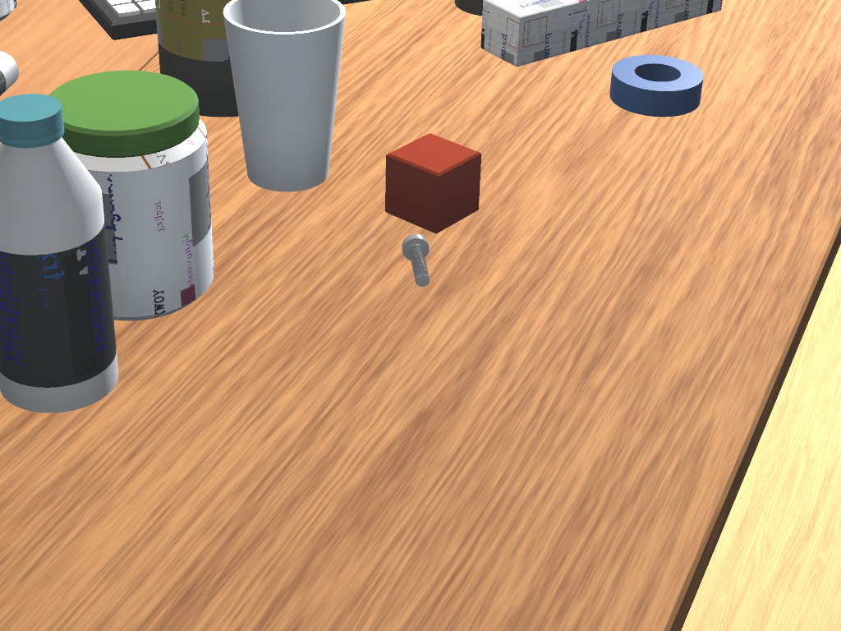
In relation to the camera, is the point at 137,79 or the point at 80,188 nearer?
the point at 80,188

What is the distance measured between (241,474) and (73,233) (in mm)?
135

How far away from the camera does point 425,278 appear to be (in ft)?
2.814

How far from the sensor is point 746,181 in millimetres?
987

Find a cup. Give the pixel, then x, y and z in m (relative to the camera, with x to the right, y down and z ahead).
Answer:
(286, 86), at (-0.079, -0.134, 0.915)

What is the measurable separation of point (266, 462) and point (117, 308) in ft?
0.472

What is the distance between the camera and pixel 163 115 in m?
0.787

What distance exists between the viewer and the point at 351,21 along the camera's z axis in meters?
1.199

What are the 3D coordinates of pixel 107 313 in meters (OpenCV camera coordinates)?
(-0.151, -0.001, 0.755)

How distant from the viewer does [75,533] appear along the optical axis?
0.683m

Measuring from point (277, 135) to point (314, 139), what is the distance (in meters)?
0.024

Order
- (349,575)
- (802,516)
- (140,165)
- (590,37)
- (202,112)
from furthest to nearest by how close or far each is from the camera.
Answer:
1. (802,516)
2. (590,37)
3. (202,112)
4. (140,165)
5. (349,575)

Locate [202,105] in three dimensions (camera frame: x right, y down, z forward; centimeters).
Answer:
(-14.6, -14.0, 104.5)

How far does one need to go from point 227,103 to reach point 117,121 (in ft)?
0.879

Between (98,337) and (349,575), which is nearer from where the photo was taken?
(349,575)

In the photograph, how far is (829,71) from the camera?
114.2 centimetres

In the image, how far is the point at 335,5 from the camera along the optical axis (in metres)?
0.938

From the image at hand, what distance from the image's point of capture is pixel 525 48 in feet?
3.703
